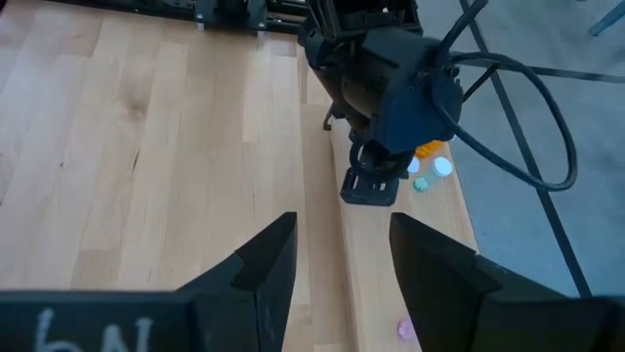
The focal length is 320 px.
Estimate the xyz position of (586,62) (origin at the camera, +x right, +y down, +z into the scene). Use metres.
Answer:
(2.176, -0.859, 2.457)

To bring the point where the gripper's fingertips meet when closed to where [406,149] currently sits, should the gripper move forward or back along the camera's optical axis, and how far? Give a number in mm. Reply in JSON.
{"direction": "forward", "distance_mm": 124}

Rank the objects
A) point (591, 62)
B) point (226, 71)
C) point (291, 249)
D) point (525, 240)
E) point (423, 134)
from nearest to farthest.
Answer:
point (291, 249)
point (423, 134)
point (226, 71)
point (525, 240)
point (591, 62)

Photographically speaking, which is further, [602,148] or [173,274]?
[602,148]

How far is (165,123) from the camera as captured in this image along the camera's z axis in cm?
47.2

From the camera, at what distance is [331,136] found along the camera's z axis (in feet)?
1.729

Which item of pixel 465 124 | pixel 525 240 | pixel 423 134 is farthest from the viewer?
pixel 465 124

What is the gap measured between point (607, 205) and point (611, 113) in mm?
850

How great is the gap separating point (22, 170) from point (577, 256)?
2.229 meters

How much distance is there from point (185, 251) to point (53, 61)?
0.365m

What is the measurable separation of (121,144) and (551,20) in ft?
11.019

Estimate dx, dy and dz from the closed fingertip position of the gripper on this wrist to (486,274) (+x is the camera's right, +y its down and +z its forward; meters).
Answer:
(0.026, 0.003, -0.045)

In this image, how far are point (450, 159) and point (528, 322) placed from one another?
49.6cm

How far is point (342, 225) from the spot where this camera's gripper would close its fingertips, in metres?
0.320

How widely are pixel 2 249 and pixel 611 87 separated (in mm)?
3453

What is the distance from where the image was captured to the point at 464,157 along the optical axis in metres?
1.763

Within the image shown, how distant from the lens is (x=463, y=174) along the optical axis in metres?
1.706

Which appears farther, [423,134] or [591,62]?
[591,62]

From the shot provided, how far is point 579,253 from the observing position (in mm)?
1665

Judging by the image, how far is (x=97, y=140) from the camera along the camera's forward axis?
438 mm

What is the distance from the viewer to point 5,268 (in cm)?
35.2

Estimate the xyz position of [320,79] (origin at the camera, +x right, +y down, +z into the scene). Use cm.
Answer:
(0.8, -8.1, 28.1)

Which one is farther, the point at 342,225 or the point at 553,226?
the point at 553,226

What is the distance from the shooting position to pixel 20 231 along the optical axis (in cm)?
37.1

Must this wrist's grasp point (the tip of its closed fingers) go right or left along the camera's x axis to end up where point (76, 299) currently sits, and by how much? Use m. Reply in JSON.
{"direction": "left", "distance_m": 0.036}

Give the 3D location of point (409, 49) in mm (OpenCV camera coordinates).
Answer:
(62, -77, 198)

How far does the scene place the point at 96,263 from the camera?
1.225 feet
